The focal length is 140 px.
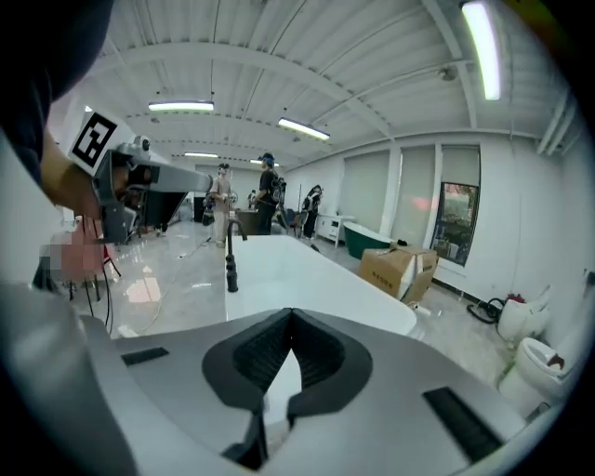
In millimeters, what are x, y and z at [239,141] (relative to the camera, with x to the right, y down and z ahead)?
(-1760, -3237, 3829)

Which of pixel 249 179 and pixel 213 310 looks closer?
pixel 213 310

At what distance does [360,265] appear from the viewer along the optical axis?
1.970m

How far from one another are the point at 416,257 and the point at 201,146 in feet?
20.297

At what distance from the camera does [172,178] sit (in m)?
0.123

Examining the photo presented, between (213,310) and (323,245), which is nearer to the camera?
(213,310)

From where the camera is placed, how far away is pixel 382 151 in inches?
109.25

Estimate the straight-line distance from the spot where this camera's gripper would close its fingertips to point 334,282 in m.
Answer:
0.841

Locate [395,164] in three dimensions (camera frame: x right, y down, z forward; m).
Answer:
(2.251, -1.719, 2.484)

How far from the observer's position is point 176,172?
0.407 feet

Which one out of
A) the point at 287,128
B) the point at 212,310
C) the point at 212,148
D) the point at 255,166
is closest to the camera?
the point at 212,310

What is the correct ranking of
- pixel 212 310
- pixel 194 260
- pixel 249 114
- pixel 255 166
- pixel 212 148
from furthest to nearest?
pixel 255 166, pixel 212 148, pixel 249 114, pixel 194 260, pixel 212 310

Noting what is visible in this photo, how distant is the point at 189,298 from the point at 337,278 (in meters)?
1.424

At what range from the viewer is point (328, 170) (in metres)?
4.353

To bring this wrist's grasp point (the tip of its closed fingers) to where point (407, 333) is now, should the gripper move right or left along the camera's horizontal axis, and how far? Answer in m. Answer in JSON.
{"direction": "right", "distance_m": 0.445}

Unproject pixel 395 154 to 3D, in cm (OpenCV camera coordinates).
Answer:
(226.6, -193.8, 243.8)

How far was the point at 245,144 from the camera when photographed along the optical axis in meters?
4.062

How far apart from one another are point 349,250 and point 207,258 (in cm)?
281.2

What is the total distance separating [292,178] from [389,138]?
4.311m

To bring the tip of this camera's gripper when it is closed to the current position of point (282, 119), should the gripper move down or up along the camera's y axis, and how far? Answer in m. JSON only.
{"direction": "up", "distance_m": 2.352}

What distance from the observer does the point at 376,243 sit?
7.691 ft

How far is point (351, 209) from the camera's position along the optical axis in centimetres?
380.1

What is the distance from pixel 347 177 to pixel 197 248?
14.118ft

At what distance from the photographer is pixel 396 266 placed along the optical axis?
4.340 feet

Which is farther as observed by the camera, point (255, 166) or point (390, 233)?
point (255, 166)

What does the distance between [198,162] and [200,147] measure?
2.782 ft

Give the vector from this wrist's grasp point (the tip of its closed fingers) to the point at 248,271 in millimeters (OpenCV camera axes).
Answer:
(-451, 255, 1270)
